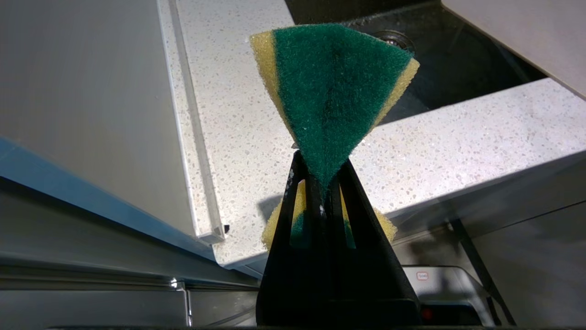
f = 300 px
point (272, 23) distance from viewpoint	425 millimetres
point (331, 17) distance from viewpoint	680 millimetres
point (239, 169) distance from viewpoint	333 millimetres
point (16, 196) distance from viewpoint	134 millimetres
